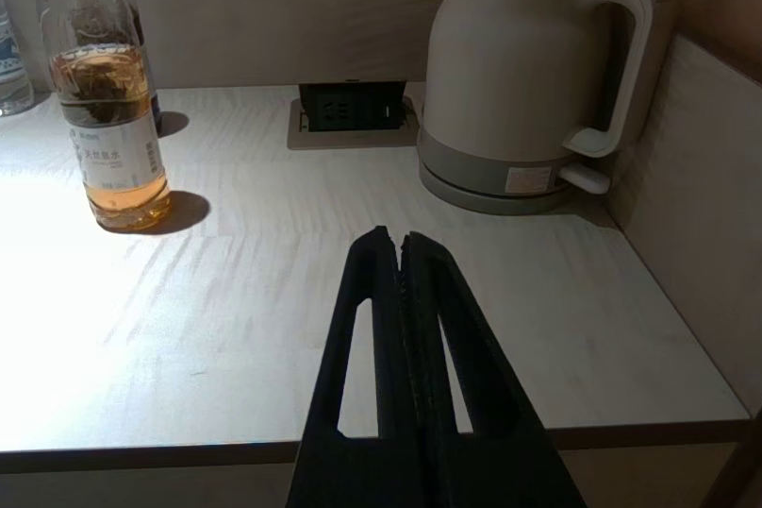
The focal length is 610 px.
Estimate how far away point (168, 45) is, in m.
0.705
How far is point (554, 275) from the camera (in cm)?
43.9
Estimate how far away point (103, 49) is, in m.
0.411
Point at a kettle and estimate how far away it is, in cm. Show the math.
Location: (518, 42)
Endpoints: (429, 60), (650, 99)
Apparent span = √((650 - 429)² + (99 - 60)²) = 224 px
True span ≈ 16.7 cm
Distance = focal length · true span / apparent span = 610 · 16.7 / 224 = 45.5 cm
